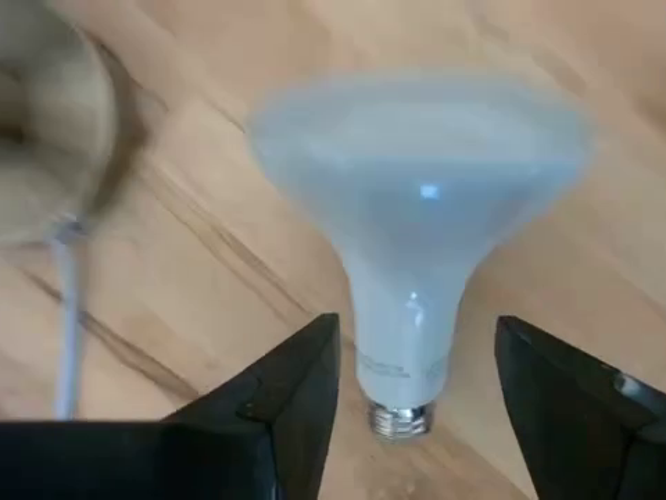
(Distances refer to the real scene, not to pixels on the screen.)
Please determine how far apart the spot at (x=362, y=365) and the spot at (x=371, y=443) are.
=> 4.6 centimeters.
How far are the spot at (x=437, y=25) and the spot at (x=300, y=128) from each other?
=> 6.6 centimeters.
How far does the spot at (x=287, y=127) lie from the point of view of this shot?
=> 17.5 centimeters.
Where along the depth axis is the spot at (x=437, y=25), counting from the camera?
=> 16.9 centimeters.
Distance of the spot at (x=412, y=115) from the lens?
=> 16.5 centimeters.
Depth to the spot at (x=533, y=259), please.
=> 16.5 centimeters.
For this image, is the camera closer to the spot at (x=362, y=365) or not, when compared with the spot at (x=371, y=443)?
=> Yes.
